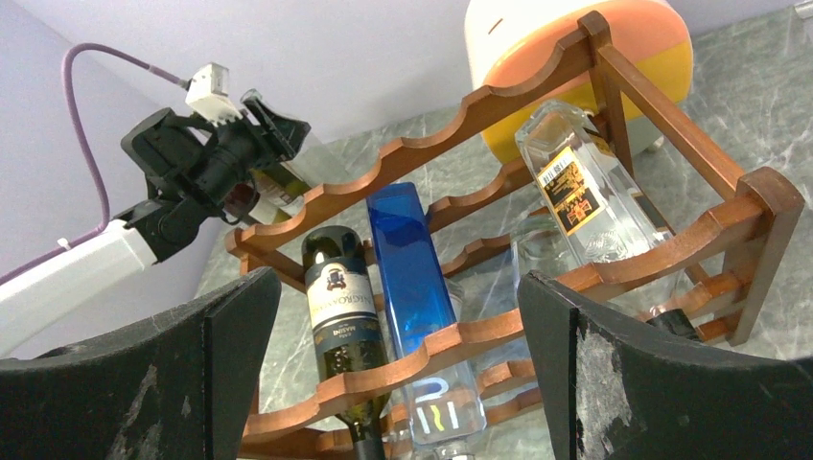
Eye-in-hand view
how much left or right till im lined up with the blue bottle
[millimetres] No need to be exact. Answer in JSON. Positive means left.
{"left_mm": -28}
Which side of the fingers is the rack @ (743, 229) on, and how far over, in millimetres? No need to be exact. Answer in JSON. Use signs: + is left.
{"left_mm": -195}
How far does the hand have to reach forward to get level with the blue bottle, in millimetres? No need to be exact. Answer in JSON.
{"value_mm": 31}
